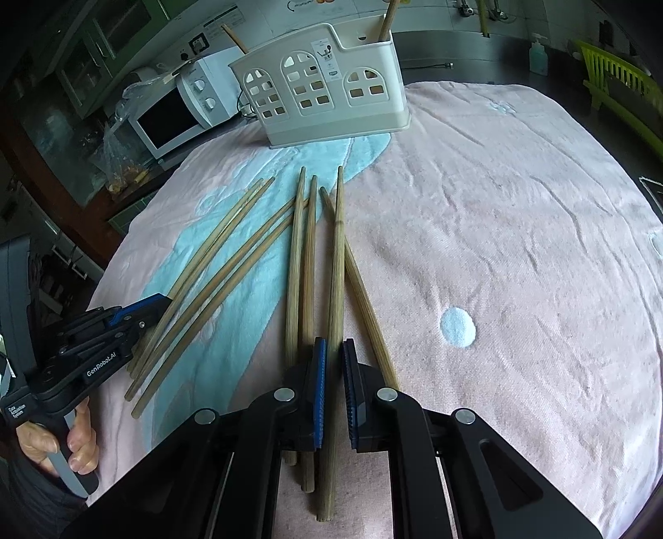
Q1. Taking depth into account, what's the distance between the spot at (293, 398) and the spot at (398, 309)?
a) 4.9 cm
b) 8.0 cm
A1. b) 8.0 cm

Q2. Taking depth into account, what's the distance between the spot at (537, 253) and the spot at (194, 481)?
a) 19.0 cm
b) 37.6 cm
A2. a) 19.0 cm

Q3. Taking depth into account, what's the distance between the spot at (326, 108) and the spot at (436, 180)?
a) 27.4 cm
b) 16.1 cm
A3. b) 16.1 cm

Q4. How far into the scene is the spot at (436, 180), counting from the camera?
a) 11.1 cm
b) 17.8 cm
A4. b) 17.8 cm

Q5. Identify whichever of the spot at (281, 294) and the spot at (326, 108) lies farther from the camera.
a) the spot at (326, 108)
b) the spot at (281, 294)
A5. a) the spot at (326, 108)

